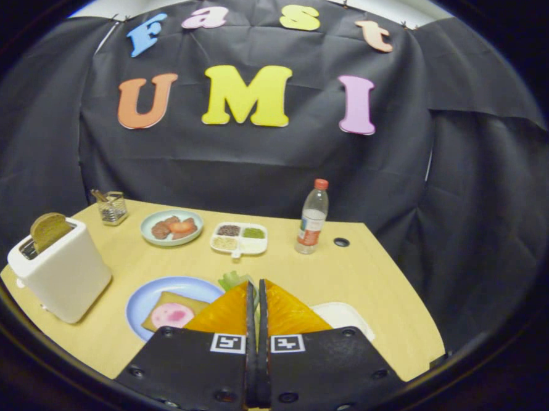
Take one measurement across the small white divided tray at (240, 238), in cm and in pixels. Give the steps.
Actual size ≈ 16.5 cm
Edge pixels: (211, 239), (268, 241)
Size in pixels = √((268 - 211)² + (241 - 239)²) = 57 px
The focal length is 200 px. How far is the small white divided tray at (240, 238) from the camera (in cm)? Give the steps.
Depth = focal length · actual size / size in pixels = 200 · 16.5 / 57 = 57.9 cm
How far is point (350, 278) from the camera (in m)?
0.425
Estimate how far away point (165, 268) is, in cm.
40.9
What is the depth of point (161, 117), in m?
0.741
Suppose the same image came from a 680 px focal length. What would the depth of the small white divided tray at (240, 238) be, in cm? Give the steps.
Depth = focal length · actual size / size in pixels = 680 · 16.5 / 57 = 196.8 cm
